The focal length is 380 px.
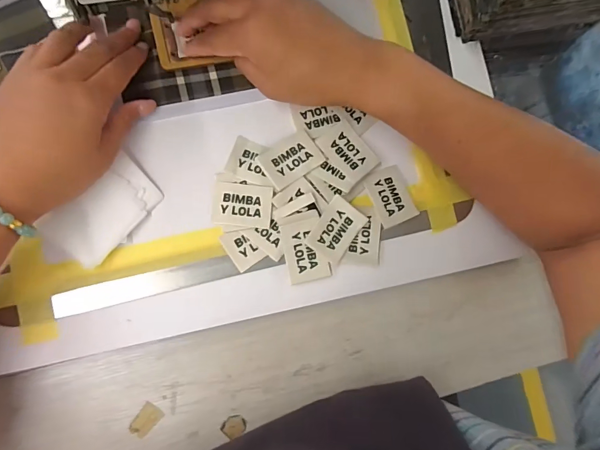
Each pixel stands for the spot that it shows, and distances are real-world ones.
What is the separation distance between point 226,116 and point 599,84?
1.193ft

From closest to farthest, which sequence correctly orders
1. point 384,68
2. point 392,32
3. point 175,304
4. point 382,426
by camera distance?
point 382,426 < point 384,68 < point 175,304 < point 392,32

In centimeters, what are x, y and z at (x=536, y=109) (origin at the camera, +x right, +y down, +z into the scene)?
(23.0, -11.2, 36.7)

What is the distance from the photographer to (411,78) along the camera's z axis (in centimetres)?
26.0

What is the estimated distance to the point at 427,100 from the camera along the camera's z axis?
26.3cm

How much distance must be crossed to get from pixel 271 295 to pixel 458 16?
0.307 metres

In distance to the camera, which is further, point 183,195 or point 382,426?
point 183,195

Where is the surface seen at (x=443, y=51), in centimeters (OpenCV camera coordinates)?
(13.3, -16.1, 35.1)

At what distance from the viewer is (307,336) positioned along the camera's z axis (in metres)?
0.324

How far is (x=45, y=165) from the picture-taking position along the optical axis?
242 mm

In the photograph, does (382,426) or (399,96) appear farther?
(399,96)

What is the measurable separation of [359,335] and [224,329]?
11.7 centimetres

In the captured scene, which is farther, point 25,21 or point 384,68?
point 25,21

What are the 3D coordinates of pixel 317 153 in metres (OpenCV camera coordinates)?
(0.015, -0.060, 0.318)

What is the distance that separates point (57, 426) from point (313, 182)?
0.913 feet

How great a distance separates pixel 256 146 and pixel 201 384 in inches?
7.99

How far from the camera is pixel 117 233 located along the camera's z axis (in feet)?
0.946

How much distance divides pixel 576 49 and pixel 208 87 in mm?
354

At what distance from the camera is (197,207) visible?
30.8cm

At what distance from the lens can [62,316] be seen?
0.927ft

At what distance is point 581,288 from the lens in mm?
265

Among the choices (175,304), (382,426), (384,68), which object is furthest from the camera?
(175,304)

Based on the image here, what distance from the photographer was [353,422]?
9.25 inches
